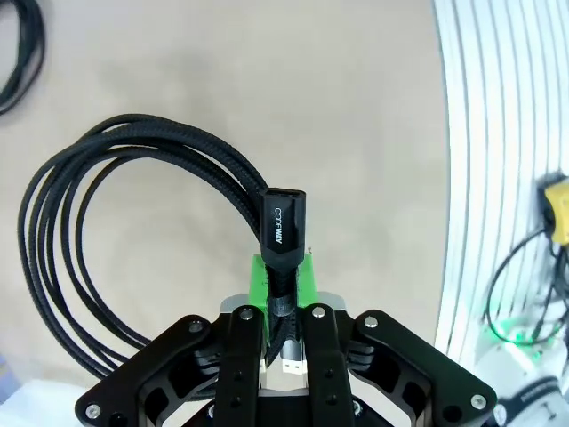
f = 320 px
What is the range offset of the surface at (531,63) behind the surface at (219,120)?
Depth-wise, the surface at (531,63) exceeds the surface at (219,120) by 4 inches.
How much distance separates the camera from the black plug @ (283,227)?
The camera sees the black plug @ (283,227) at a depth of 5 inches.
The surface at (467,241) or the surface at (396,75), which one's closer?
Of the two, the surface at (396,75) and the surface at (467,241), the one nearest the camera is the surface at (396,75).
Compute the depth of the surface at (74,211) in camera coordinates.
The depth of the surface at (74,211) is 9 inches.
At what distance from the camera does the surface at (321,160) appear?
From the lens, the surface at (321,160) is about 9 inches away.
